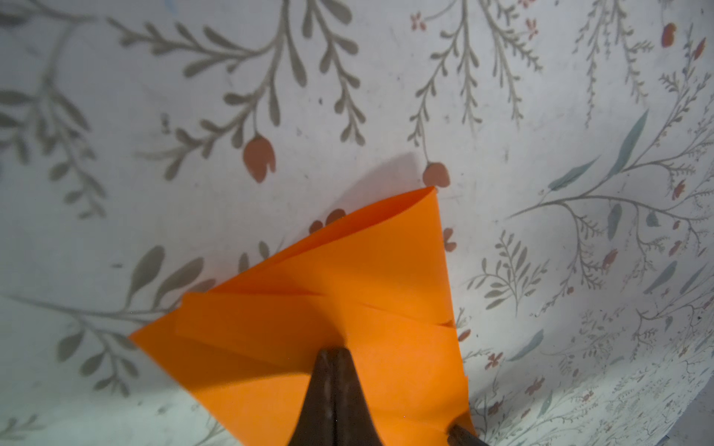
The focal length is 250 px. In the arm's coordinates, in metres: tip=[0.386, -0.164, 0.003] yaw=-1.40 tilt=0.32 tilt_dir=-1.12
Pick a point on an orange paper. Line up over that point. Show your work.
Orange paper: at (353, 290)
Where the gripper would land: (330, 356)
Offset right in the picture ≈ 0.007 m
Offset up in the picture ≈ 0.029 m
Picture right, in the arm's axes = (cos(yaw), sin(yaw)) = (cos(-1.40), sin(-1.40)) = (0.170, -0.985)
Picture up, in the arm's axes = (-sin(yaw), cos(yaw)) = (0.985, 0.170)
Move = offset right × picture right + offset up × picture up = 0.007 × (0.170, -0.985) + 0.029 × (0.985, 0.170) = (0.030, -0.002) m
New position = tip + move = (0.386, -0.164) + (0.030, -0.002) = (0.416, -0.166) m
Length of the move = √(0.030² + (-0.002)²) = 0.030 m
Lined up to begin with (within 0.02 m)? 0.030 ≥ 0.02, so no
